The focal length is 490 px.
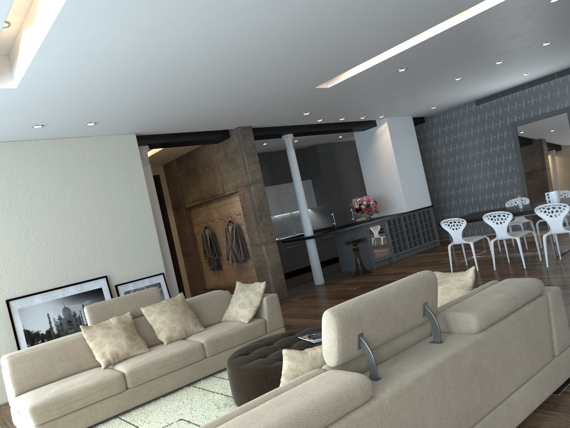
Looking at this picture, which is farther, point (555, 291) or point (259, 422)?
point (555, 291)

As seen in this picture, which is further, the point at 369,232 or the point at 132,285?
the point at 369,232

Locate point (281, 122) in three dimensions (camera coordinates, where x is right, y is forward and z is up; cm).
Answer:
(-5, 859, 158)

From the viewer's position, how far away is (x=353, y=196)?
12898 millimetres

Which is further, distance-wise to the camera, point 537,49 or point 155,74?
point 537,49

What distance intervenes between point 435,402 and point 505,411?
59 centimetres

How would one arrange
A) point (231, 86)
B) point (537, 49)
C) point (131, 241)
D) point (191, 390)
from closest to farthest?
1. point (191, 390)
2. point (231, 86)
3. point (131, 241)
4. point (537, 49)

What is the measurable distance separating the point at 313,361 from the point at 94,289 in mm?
4810

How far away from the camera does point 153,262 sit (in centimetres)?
690

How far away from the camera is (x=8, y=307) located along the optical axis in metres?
5.70

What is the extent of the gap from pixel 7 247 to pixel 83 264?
34.9 inches

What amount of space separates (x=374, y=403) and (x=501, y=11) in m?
4.72

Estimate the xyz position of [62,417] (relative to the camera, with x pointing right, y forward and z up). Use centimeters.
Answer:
(-178, 394, -162)

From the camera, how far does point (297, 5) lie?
154 inches

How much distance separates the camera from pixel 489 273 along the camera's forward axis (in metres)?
6.89

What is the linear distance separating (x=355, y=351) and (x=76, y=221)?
201 inches

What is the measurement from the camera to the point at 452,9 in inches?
188

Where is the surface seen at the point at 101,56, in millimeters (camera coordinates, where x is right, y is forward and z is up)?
(-1507, 4055, 1296)

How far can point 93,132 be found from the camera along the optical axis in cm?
644

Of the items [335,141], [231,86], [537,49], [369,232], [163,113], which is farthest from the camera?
[335,141]

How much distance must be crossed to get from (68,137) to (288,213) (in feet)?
21.6

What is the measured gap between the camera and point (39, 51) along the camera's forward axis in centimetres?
373

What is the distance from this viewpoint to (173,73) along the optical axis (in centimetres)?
487
